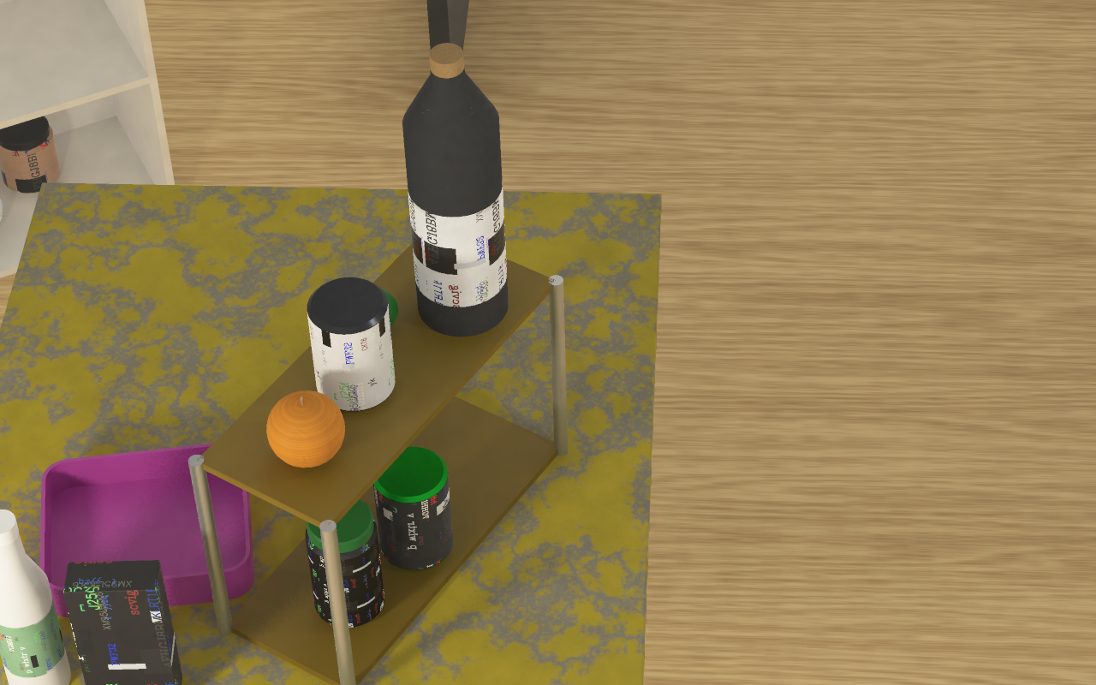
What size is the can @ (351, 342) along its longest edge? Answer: My estimate is 0.13 m.
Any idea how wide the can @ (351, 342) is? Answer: Maybe 0.07 m.
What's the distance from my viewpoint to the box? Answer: Its depth is about 2.44 m.
